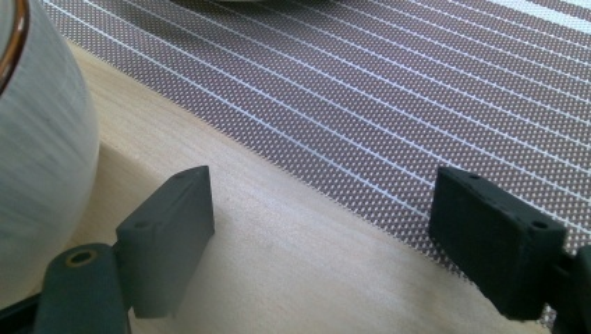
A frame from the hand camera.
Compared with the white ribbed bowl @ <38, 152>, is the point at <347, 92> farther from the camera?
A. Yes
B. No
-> A
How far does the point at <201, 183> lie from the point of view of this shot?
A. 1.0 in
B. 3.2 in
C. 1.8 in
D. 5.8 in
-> B
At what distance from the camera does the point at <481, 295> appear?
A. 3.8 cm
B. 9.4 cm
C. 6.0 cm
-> B
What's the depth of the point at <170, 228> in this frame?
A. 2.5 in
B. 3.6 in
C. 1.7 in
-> A
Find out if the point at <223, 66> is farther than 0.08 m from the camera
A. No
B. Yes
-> B
